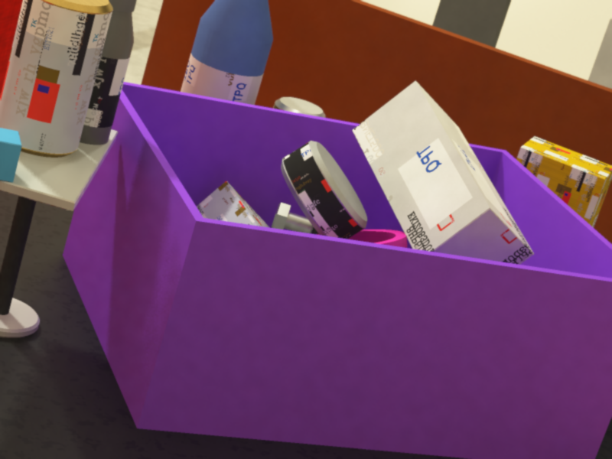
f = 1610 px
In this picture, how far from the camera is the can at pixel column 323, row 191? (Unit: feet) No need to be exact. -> 4
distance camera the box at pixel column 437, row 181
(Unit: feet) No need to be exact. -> 4
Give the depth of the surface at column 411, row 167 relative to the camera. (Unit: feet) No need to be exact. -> 4
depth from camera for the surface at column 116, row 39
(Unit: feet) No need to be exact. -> 4
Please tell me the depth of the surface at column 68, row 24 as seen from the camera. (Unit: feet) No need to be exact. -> 4
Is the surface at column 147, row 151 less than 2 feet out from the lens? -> no
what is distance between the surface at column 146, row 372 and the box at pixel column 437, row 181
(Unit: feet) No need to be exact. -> 1
